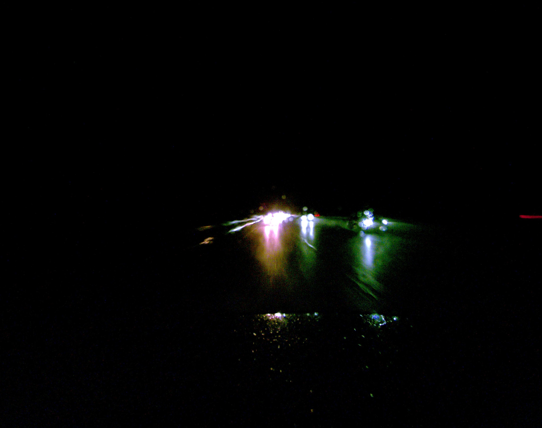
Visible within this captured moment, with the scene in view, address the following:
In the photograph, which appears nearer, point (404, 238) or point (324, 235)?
point (404, 238)

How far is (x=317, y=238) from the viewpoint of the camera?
41.2 ft

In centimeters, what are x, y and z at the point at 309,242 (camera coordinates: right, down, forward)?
(214, 151, 1079)

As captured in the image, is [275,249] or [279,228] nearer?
[275,249]

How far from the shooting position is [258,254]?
26.6 feet

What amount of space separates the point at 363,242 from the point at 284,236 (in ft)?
18.3

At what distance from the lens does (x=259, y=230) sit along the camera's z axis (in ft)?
64.2

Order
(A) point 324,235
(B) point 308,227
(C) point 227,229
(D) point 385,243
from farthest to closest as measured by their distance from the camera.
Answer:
(B) point 308,227 > (C) point 227,229 > (A) point 324,235 > (D) point 385,243

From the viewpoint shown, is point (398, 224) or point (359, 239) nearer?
point (359, 239)

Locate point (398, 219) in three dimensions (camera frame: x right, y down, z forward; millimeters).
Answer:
(14610, 439, 21969)

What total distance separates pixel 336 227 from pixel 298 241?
11.1 m

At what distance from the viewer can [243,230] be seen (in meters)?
20.4

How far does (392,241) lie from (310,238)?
4550mm

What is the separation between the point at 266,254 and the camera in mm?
8230

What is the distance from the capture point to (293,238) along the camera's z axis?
41.8ft

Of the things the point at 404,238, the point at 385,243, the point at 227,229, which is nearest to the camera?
the point at 385,243

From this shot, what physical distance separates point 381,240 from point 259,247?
6947mm

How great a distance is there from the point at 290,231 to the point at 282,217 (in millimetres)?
53526

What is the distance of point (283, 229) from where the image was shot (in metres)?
20.4

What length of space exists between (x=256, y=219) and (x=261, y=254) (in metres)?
44.7

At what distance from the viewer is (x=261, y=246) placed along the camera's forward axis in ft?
33.6

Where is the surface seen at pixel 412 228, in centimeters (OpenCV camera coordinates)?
(1268, 113, 1721)

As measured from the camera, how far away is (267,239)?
12.7m
